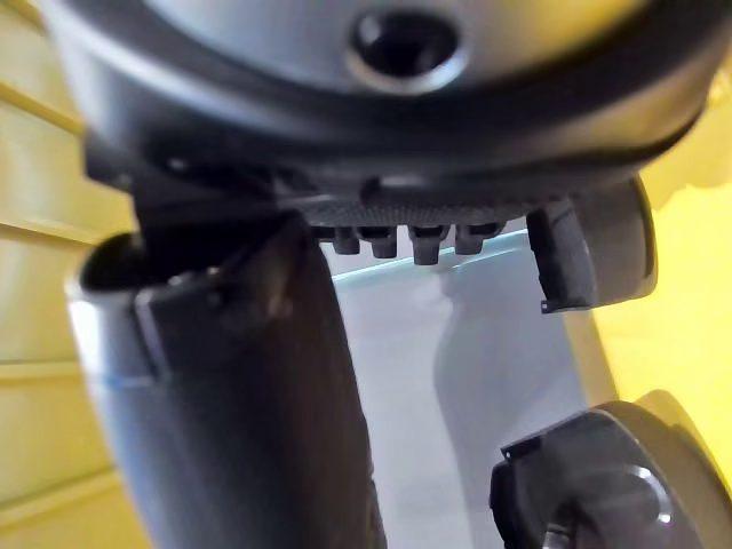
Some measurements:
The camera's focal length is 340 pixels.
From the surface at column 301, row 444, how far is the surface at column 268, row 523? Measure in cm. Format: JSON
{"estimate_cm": 2.1}
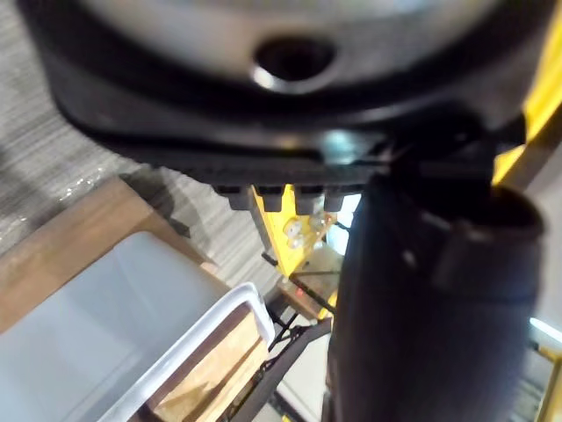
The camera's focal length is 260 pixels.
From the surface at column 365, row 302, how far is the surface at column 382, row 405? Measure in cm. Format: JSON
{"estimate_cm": 2.2}
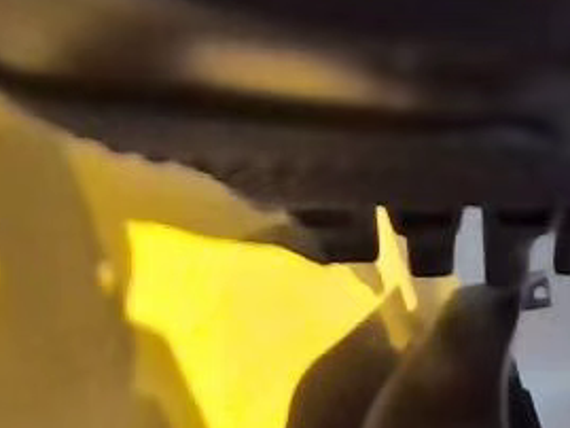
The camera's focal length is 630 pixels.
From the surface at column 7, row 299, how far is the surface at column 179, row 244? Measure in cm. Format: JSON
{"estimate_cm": 3.2}
